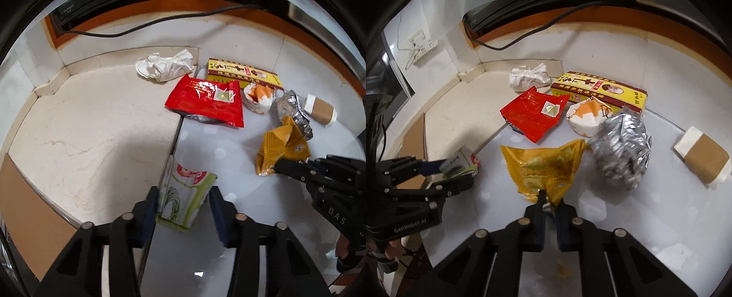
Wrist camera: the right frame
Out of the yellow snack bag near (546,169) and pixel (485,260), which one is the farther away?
the yellow snack bag near (546,169)
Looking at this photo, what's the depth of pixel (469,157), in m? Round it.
0.16 m
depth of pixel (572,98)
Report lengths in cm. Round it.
19 cm
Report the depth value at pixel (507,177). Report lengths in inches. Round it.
6 in
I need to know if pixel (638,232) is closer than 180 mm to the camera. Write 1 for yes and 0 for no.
1
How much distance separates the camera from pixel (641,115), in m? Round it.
0.14 m
